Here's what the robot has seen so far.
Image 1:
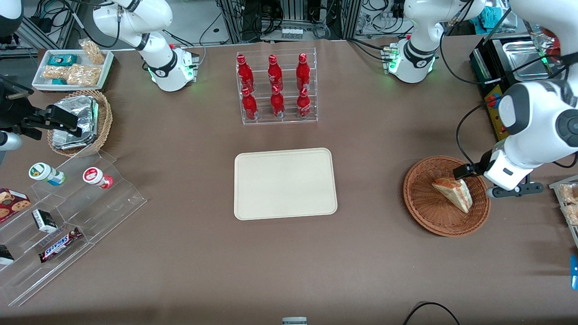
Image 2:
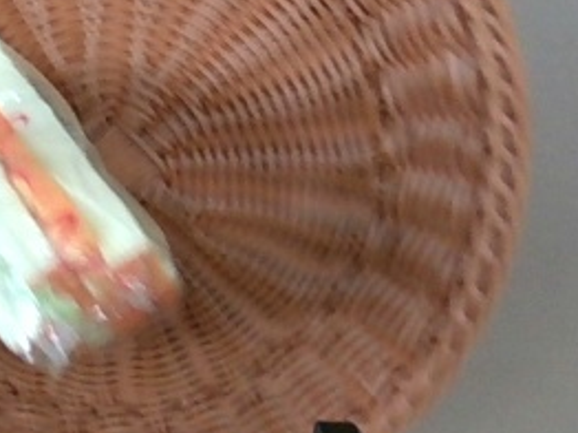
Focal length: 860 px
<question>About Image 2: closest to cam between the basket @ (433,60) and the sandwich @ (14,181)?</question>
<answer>sandwich</answer>
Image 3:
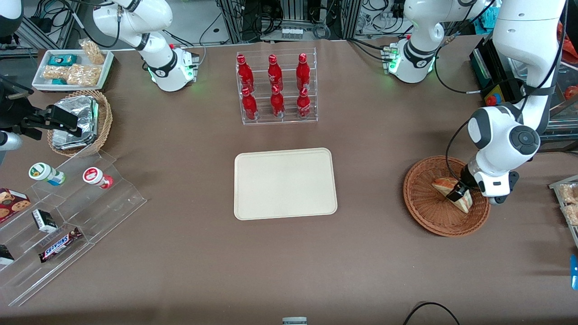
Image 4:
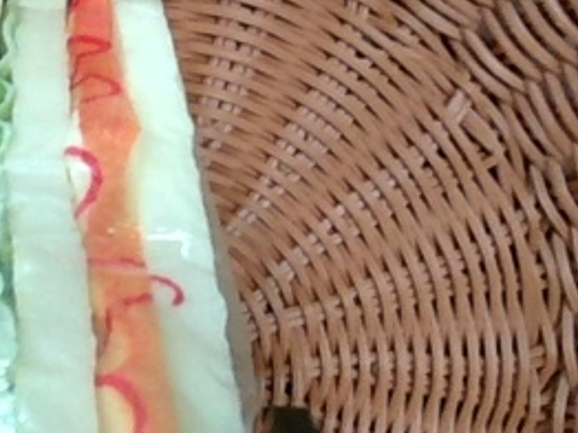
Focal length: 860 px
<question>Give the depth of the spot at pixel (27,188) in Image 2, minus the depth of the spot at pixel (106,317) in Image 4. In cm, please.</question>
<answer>10.2</answer>
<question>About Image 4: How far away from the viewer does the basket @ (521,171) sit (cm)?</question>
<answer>23.4</answer>
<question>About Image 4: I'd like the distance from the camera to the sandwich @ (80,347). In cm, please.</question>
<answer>13.0</answer>
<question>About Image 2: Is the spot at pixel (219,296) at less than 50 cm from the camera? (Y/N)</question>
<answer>Y</answer>
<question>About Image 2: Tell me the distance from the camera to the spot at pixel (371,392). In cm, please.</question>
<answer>34.0</answer>
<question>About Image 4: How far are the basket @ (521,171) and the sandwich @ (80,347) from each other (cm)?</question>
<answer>14.2</answer>
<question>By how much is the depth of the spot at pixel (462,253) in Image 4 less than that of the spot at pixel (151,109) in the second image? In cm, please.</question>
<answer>9.7</answer>
